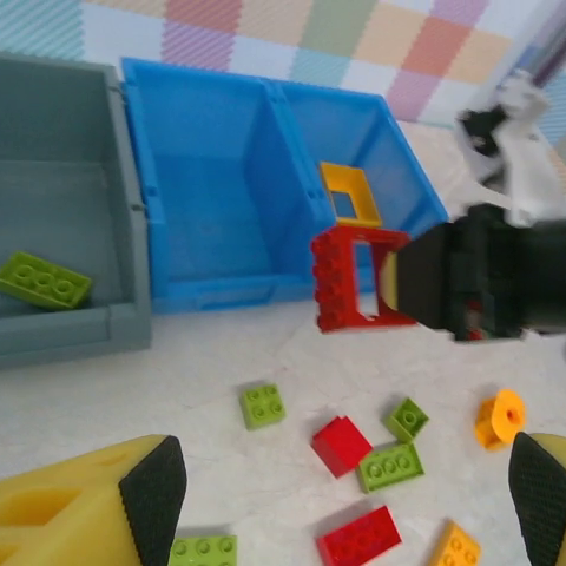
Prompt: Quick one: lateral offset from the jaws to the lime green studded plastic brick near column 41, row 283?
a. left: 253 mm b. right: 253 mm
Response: a.

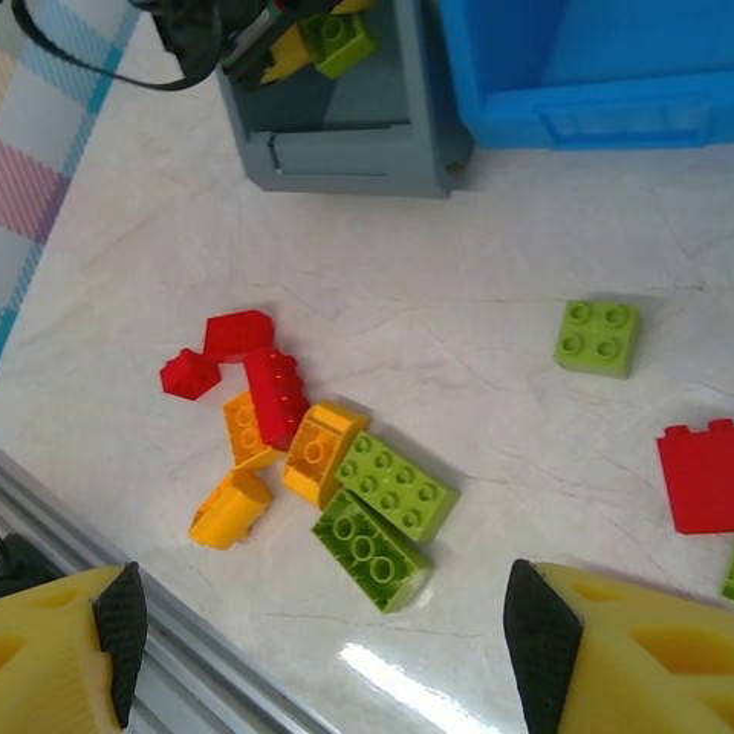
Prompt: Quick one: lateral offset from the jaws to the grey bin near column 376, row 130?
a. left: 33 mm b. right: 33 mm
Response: b.

